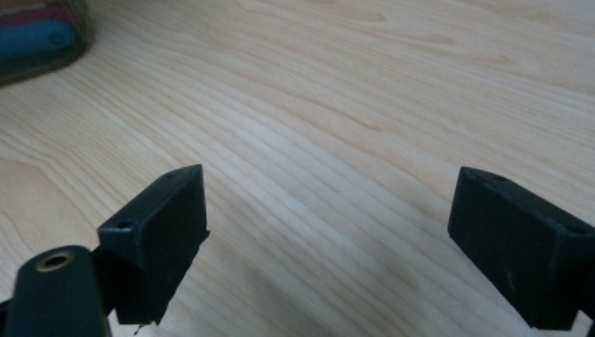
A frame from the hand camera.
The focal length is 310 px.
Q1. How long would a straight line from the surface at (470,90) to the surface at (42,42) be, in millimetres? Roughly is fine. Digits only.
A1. 255

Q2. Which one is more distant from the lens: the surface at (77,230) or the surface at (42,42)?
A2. surface at (42,42)

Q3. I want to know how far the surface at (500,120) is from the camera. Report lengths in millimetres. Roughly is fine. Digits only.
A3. 157

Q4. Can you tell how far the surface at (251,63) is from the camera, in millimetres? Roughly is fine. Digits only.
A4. 190

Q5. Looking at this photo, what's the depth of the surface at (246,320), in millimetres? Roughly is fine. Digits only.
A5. 108

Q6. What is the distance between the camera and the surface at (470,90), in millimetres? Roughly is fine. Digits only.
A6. 170

